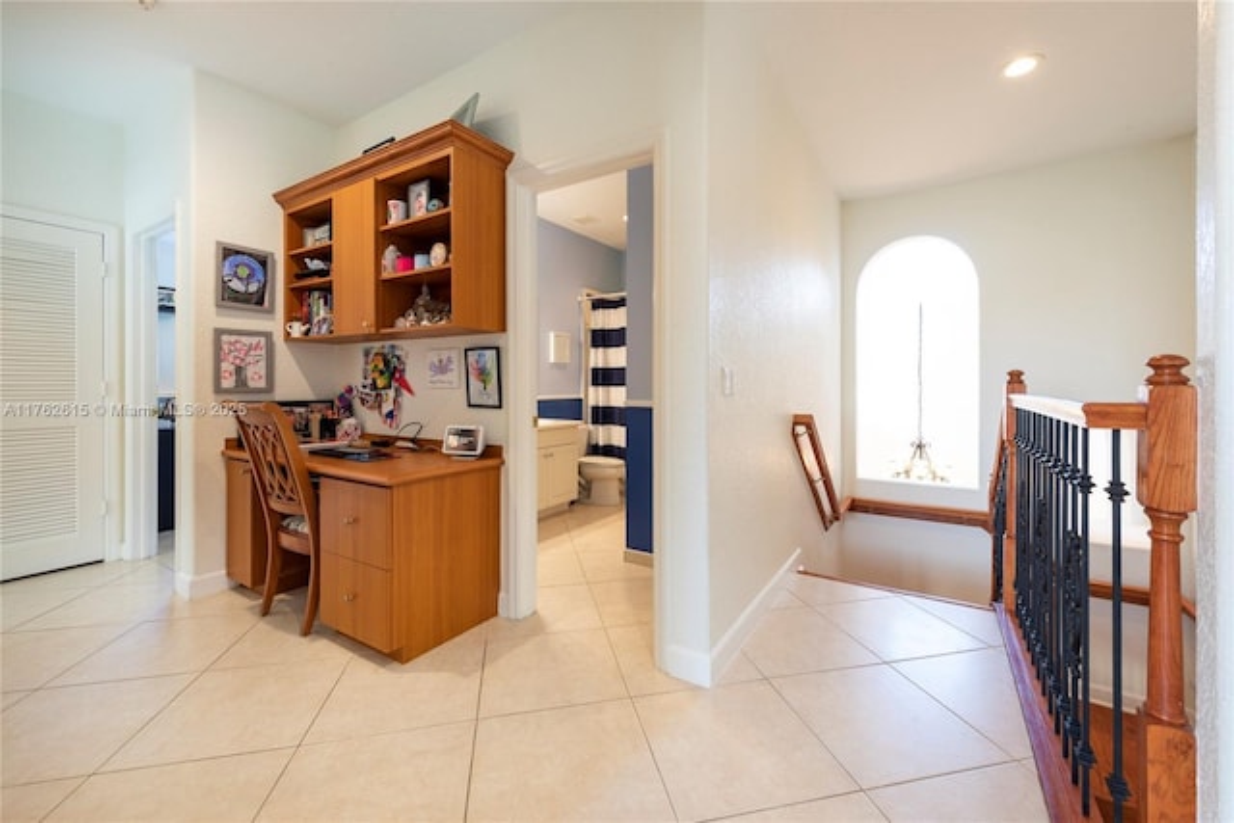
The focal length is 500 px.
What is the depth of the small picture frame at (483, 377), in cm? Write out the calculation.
Endpoints: (482, 346), (484, 408)
True size ≈ 30.3 cm
Size in pixels = sqrt((484 - 482)^2 + (408 - 346)^2) = 62 px
Distance = focal length * true size / size in pixels = 500 * 30.3 / 62 = 244.4 cm
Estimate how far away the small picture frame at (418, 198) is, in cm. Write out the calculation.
Endpoints: (419, 180), (419, 216)
True size ≈ 16.7 cm
Size in pixels = 216 - 180 = 36 px
Distance = focal length * true size / size in pixels = 500 * 16.7 / 36 = 231.9 cm
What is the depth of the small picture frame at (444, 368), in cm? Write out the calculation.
Endpoints: (445, 348), (445, 388)
True size ≈ 20.9 cm
Size in pixels = 388 - 348 = 40 px
Distance = focal length * true size / size in pixels = 500 * 20.9 / 40 = 261.2 cm
